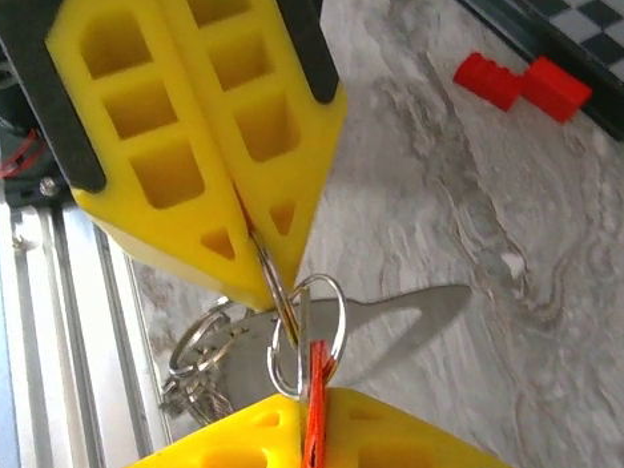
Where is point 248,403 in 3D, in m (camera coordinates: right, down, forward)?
(-0.040, 0.107, 0.330)

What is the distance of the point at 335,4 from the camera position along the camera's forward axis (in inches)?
22.49

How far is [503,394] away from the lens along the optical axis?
0.373m

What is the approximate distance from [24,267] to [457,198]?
0.354 meters

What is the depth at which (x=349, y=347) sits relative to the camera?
38.0 centimetres

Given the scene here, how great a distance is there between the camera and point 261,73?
0.317 feet

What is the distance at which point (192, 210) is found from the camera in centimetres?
8.9

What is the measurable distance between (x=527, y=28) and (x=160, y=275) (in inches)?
17.40

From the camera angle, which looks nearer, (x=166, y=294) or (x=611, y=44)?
(x=166, y=294)

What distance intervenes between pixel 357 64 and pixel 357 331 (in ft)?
0.926

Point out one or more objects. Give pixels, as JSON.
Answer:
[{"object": "small red key", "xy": [313, 382]}, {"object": "keyring", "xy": [342, 315]}]

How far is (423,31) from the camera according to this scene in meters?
0.562

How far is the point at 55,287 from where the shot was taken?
0.381m

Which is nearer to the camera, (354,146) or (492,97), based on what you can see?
(354,146)

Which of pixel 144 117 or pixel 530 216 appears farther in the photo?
pixel 530 216

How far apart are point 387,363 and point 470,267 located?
0.109 metres

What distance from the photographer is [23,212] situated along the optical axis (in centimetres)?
40.9

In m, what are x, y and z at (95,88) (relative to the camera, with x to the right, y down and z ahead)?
(-0.036, -0.024, 0.084)
